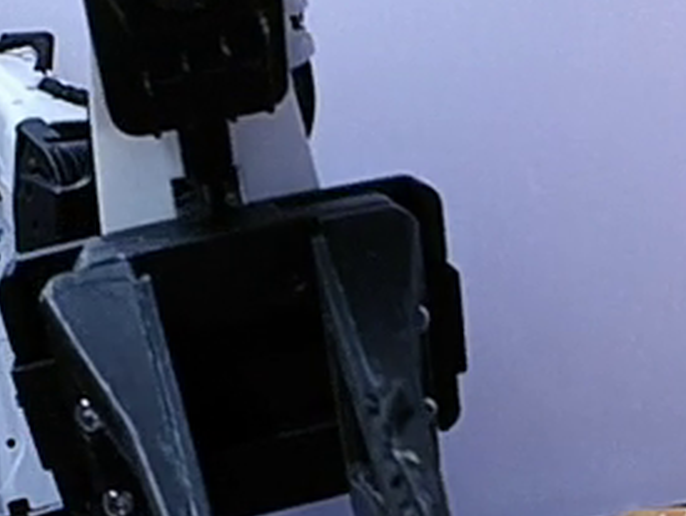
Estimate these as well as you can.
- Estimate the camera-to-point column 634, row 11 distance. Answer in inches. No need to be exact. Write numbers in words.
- thirty inches
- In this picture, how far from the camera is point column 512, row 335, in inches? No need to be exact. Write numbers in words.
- thirty inches
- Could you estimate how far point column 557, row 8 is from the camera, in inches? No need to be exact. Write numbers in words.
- twenty-nine inches
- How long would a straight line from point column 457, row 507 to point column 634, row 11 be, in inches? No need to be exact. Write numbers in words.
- twenty inches
